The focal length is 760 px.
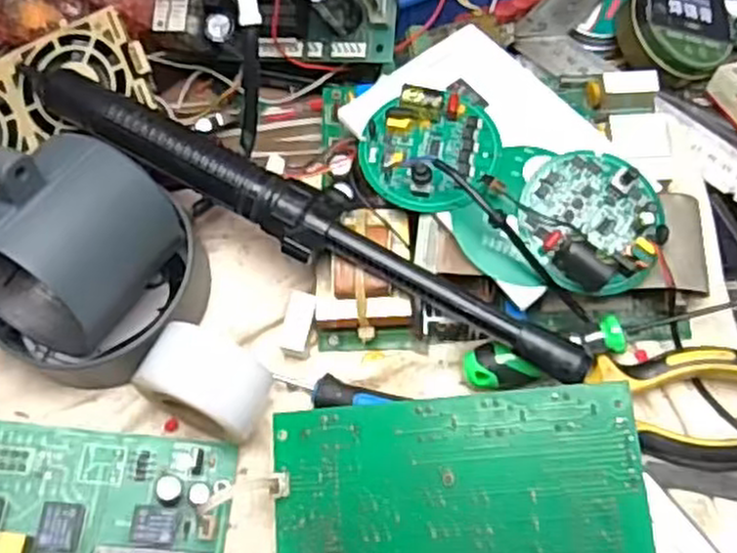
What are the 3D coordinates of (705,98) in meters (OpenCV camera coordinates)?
(0.210, -0.112, 0.459)

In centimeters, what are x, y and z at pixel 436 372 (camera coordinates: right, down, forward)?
(3.5, 4.8, 39.1)

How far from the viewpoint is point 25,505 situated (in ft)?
1.166

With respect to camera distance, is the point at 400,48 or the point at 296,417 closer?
the point at 296,417

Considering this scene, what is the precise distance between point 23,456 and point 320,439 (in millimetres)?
135

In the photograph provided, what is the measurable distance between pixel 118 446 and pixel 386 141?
0.197 metres

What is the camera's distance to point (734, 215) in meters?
0.405

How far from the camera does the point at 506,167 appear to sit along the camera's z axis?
1.260ft

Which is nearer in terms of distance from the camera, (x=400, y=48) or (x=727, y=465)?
(x=727, y=465)

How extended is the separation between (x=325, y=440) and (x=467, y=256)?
0.360 ft

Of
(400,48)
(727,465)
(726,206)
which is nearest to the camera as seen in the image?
(727,465)

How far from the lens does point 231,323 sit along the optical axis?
407mm

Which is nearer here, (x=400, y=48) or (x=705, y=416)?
(x=705, y=416)

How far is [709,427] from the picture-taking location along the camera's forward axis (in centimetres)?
37.2

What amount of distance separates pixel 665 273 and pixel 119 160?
26.5 cm

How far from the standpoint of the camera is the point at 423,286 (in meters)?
0.364

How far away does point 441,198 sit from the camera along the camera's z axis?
37.9cm

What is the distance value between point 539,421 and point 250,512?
0.143 meters

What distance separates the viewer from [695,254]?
374 mm

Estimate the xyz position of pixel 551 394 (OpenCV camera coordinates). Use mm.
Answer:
(80, 50, 332)

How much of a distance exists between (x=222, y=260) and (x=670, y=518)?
25.7cm

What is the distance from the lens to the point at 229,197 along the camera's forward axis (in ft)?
1.229

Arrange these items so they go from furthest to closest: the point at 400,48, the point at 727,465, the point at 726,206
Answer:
1. the point at 400,48
2. the point at 726,206
3. the point at 727,465
